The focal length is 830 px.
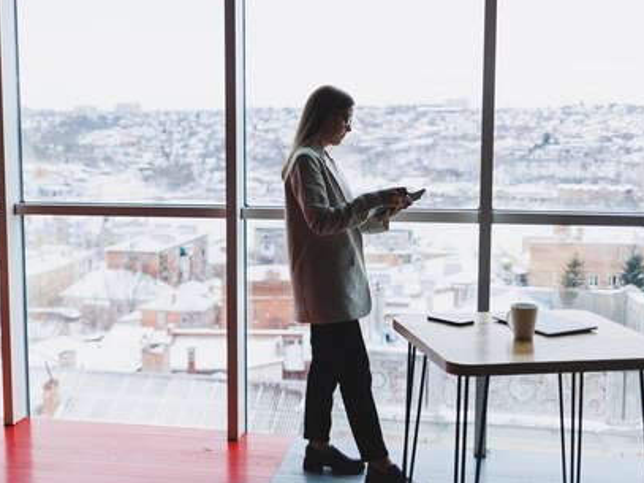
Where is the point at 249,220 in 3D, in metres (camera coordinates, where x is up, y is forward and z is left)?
(0.09, 3.57, 0.31)

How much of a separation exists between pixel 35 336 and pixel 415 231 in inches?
71.1

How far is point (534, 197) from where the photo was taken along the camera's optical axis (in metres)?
3.41

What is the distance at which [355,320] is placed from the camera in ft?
9.96

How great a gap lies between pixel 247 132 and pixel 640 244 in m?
1.65

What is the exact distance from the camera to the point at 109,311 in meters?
3.69

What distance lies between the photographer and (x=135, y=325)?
3.68 metres

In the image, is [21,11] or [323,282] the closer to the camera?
[323,282]

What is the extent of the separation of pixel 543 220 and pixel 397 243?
58 cm

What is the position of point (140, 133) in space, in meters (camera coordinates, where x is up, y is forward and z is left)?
(0.47, 3.62, 0.80)

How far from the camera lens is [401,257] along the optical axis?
11.5ft

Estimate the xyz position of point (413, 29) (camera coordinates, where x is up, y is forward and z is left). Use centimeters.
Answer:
(86, 340, -37)

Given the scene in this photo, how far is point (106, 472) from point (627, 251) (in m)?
2.22

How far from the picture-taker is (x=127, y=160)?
3652 millimetres

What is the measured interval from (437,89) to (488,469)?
4.97ft

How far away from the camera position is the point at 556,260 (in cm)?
343

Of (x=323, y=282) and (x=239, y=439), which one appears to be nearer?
(x=323, y=282)

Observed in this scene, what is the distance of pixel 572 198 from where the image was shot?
11.2 ft

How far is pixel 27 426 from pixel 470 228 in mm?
2152

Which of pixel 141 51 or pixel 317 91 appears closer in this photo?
pixel 317 91

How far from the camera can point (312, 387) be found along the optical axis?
317cm
